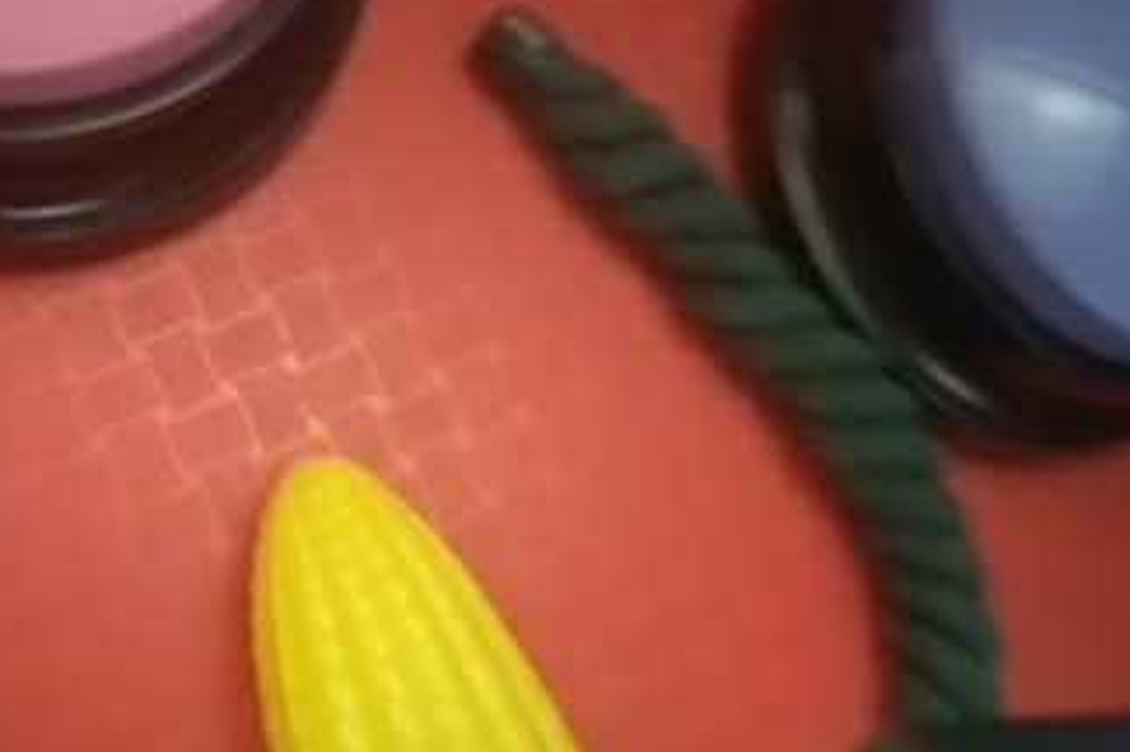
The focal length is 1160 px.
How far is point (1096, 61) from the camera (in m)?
0.132
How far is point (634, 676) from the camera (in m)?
0.144
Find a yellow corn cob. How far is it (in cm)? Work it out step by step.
Location: (418, 739)
Edge pixels: (263, 707), (490, 606)
Apparent size = √((490 − 263)² + (707 − 606)²) = 248 px
Physical size ≈ 2.5 cm
Depth = focal length × physical size / apparent size = 1160 × 2.5 / 248 = 11.7 cm
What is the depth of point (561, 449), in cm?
14.4
